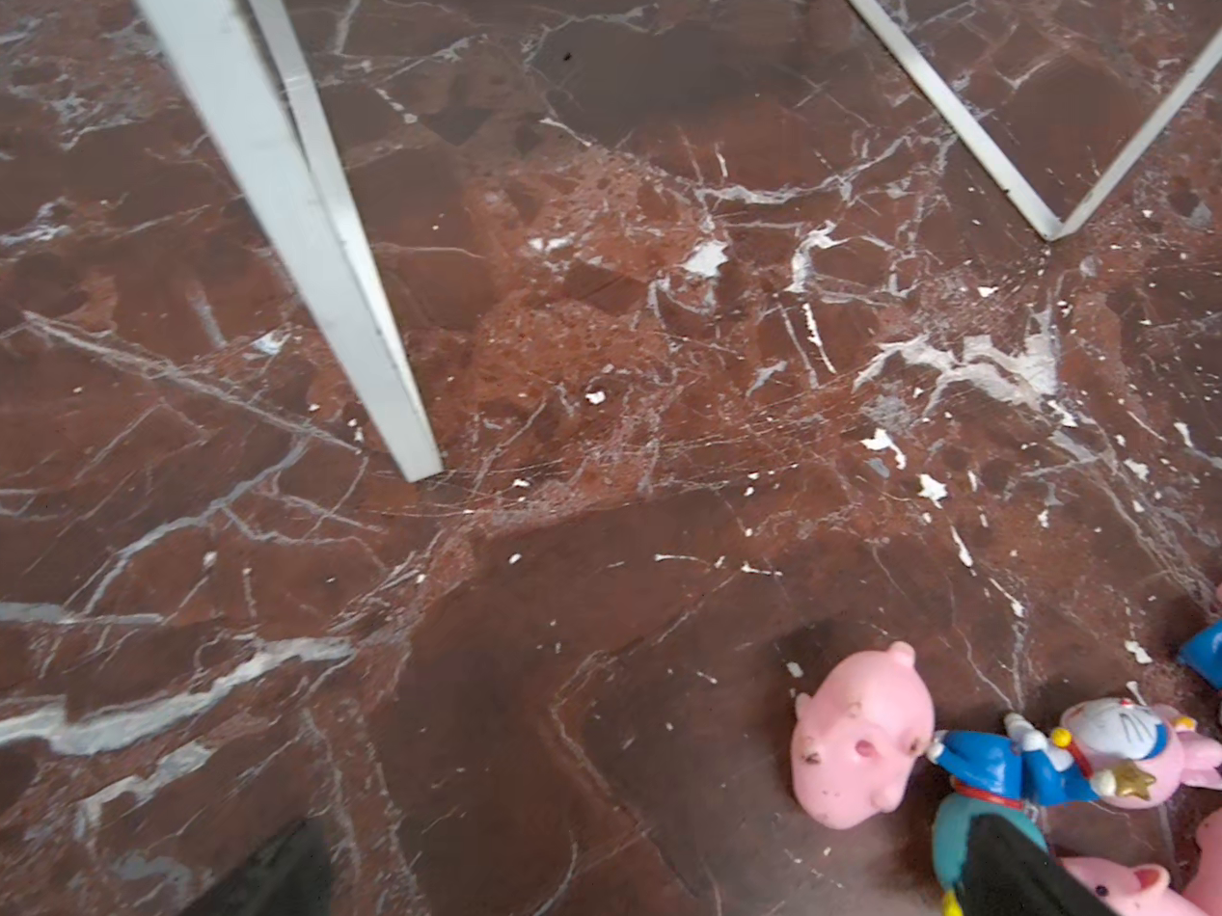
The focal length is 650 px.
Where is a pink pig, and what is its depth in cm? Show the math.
Location: (869, 718)
Opposite edges: (792, 761), (933, 712)
Size in the image = sqrt((933 - 792)^2 + (761 - 712)^2) = 149 px
Real size ≈ 4.0 cm
Distance = focal length * real size / size in the image = 650 * 4.0 / 149 = 17.4 cm
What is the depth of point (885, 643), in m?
0.215
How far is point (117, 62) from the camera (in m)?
0.297
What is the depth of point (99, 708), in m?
0.193
